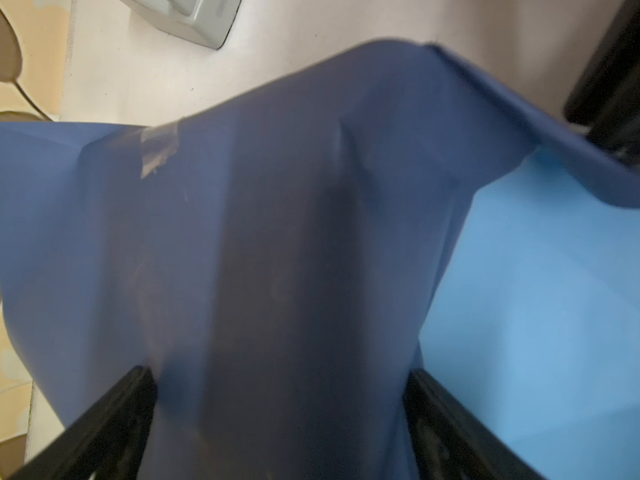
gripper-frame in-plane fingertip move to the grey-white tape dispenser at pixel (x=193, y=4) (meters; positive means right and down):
[-0.051, -0.123]
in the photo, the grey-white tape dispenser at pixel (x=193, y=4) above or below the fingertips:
above
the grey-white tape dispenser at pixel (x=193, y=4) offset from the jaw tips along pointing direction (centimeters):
14.6
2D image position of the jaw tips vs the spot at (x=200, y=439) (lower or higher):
higher
